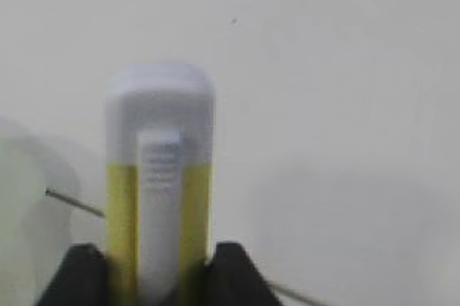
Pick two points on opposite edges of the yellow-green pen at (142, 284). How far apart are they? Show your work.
Actual size ~ 1.2 cm
Endpoints: (112, 284), (197, 284)
Size in pixels = 197 - 112 = 85 px
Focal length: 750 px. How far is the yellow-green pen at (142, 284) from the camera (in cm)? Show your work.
Depth = focal length * actual size / size in pixels = 750 * 1.2 / 85 = 10.6 cm
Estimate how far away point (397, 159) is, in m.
0.403
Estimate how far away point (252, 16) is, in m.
0.510
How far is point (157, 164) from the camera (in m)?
0.102
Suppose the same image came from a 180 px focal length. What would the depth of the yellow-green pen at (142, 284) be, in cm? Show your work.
Depth = focal length * actual size / size in pixels = 180 * 1.2 / 85 = 2.5 cm
